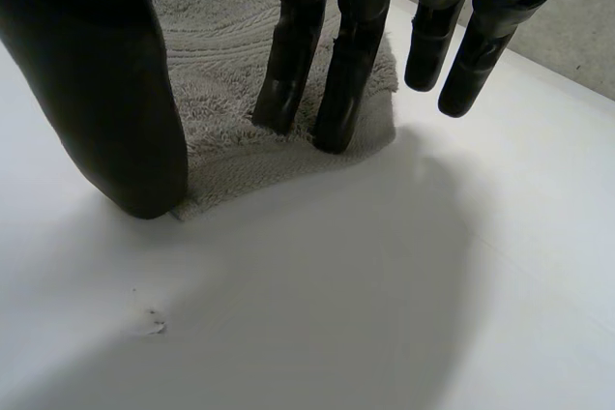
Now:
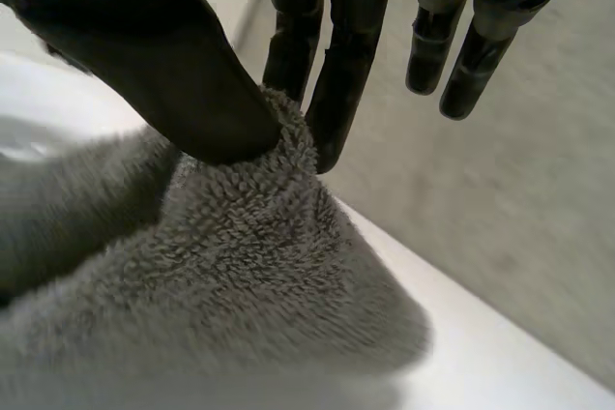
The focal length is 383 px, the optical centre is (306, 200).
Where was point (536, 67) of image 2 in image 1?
out of view
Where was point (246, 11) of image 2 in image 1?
out of view
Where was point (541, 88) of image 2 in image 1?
out of view
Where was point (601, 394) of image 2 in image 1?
[558, 78]
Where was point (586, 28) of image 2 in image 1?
out of view
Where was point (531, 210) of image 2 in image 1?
out of view
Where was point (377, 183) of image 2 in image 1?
out of view
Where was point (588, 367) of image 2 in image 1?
[552, 62]
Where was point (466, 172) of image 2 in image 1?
out of view
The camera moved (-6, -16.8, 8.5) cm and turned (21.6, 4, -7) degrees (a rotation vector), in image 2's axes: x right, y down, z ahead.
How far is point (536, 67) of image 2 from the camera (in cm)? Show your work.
Match in image 1: out of view, so can't triangulate
Estimated depth ≈ 57.2 cm
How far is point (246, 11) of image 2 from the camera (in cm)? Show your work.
Match in image 1: out of view, so can't triangulate
Estimated depth ≈ 93.2 cm
